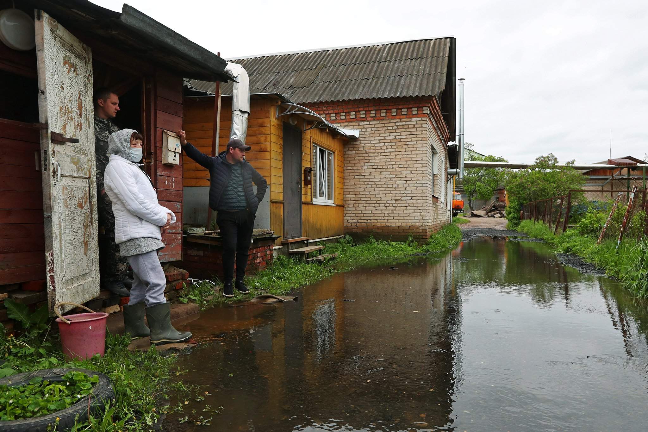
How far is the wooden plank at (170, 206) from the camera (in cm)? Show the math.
Endpoints: (159, 203), (182, 205)
Actual size ≈ 28.2 cm
Size in pixels = √((182 − 159)² + (205 − 203)²) = 23 px
Focal length ≈ 440 px
Depth = focal length × actual size / size in pixels = 440 × 28.2 / 23 = 539.5 cm
